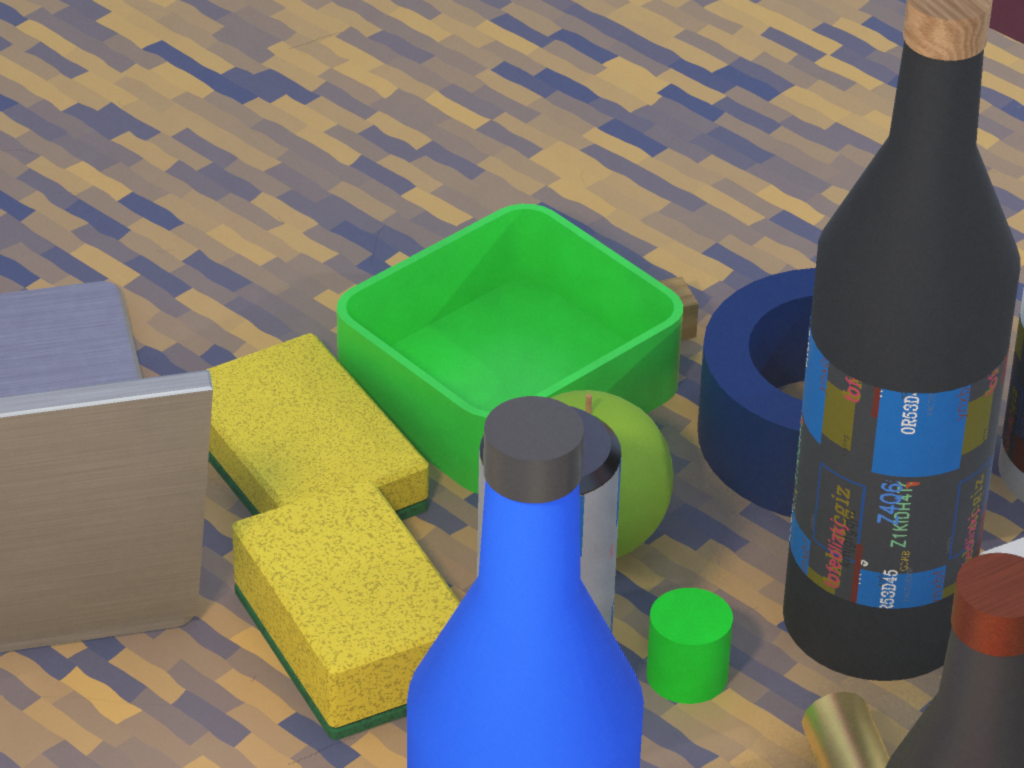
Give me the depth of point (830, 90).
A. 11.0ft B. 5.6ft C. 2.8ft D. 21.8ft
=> B
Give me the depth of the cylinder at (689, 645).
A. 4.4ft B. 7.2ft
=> A
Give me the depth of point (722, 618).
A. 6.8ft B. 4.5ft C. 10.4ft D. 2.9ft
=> B
